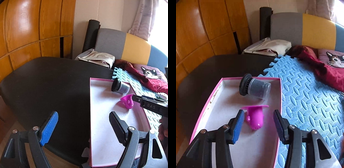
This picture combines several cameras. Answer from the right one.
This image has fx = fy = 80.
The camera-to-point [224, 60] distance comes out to 19.1 inches.
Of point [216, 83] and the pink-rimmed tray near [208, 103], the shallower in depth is the pink-rimmed tray near [208, 103].
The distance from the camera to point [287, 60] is 13.2 inches.
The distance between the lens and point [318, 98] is 7.0 inches.
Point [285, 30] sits 27.4 inches from the camera.
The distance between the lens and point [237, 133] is 2.8 inches.
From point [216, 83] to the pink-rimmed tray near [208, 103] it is 5.7 inches.
